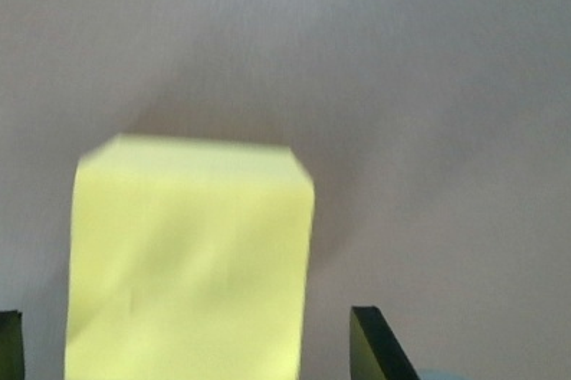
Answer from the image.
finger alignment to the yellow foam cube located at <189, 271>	Right 0.1 inches, up 0.9 inches
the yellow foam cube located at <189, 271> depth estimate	5.7 inches
